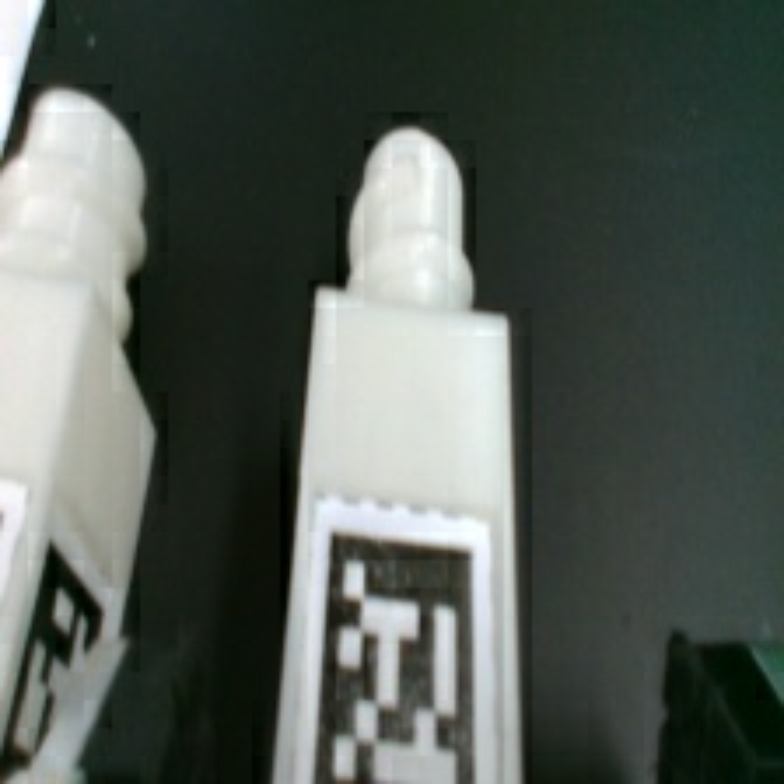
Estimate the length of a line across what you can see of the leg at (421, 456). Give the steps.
Actual size ≈ 2.9 cm
Edge pixels: (302, 456), (509, 456)
Apparent size = 509 - 302 = 207 px
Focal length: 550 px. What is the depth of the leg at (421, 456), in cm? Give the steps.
Depth = focal length × actual size / apparent size = 550 × 2.9 / 207 = 7.7 cm
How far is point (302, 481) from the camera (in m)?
0.076
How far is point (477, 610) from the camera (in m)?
0.072
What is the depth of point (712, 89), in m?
0.146
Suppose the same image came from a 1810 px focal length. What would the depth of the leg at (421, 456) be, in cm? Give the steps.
Depth = focal length × actual size / apparent size = 1810 × 2.9 / 207 = 25.4 cm
